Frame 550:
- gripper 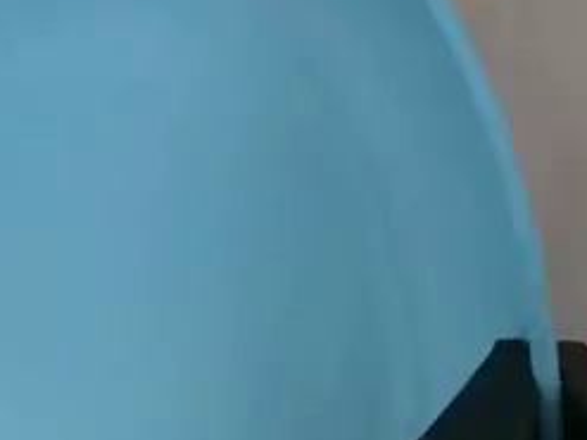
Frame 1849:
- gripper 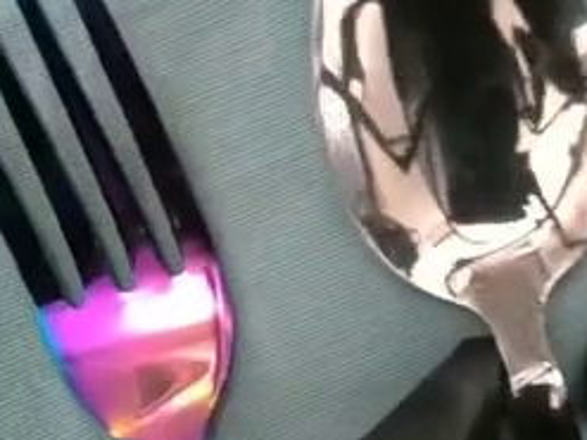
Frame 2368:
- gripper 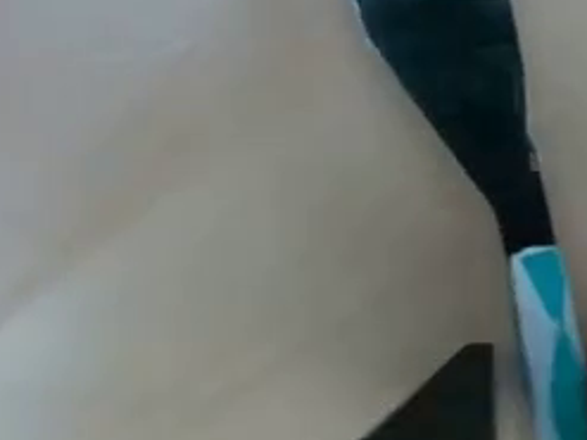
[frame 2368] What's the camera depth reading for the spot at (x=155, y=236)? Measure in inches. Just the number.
4.1

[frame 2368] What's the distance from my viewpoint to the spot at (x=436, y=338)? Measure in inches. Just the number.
3.9

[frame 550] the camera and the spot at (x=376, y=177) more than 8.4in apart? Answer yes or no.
no

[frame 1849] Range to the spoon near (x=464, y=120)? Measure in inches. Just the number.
3.8

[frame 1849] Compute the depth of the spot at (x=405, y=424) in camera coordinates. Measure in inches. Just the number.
3.1

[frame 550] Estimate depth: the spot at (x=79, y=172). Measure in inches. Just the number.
6.5

